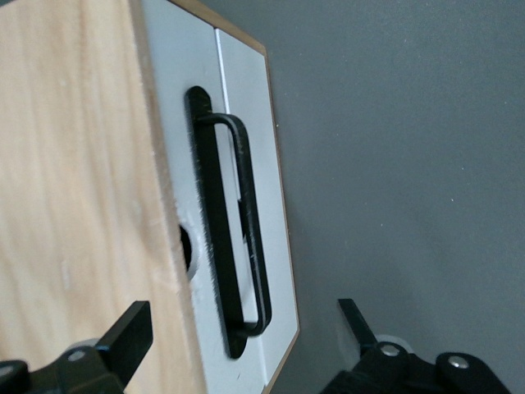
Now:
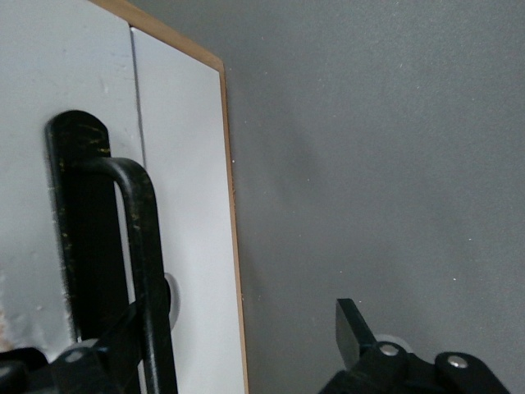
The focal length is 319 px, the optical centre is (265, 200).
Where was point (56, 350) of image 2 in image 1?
[197, 229]
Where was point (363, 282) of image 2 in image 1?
[383, 210]
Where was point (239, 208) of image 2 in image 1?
[283, 161]
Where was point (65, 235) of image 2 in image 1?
[198, 160]
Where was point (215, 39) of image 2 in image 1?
[258, 31]
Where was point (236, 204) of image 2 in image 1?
[281, 159]
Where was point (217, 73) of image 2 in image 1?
[263, 57]
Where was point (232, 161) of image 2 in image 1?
[276, 125]
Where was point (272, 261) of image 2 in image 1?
[312, 200]
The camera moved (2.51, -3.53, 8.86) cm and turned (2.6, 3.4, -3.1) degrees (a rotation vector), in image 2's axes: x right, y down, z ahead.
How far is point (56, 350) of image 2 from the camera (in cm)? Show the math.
In image 1: (197, 229)
Lens distortion: small
With the camera's turn undone = (197, 229) rotated by (-2.6, -3.4, 3.1) degrees = (175, 240)
Disparity in x = 175 - 56 = 119 px
Pixels from centre = 175 - 265 = -90 px
Depth = (focal length * move right - pixels from centre * move ahead) / disparity = (319 * 2.51 - (-90) * 8.86) / 119 = (800.69 - (-797.4)) / 119 = 1598.09 / 119 = 13.4 cm
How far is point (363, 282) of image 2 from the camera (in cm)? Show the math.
In image 1: (383, 210)
Lens distortion: small
With the camera's turn undone = (383, 210) rotated by (-2.6, -3.4, 3.1) degrees = (361, 230)
Disparity in y = 230 - 282 = -52 px
Pixels from centre = 230 - 200 = 30 px
Depth = (focal length * move down - pixels from centre * move ahead) / disparity = (319 * (-3.53) - 30 * 8.86) / (-52) = (-1126.07 - 265.8) / (-52) = -1391.87 / (-52) = 26.8 cm
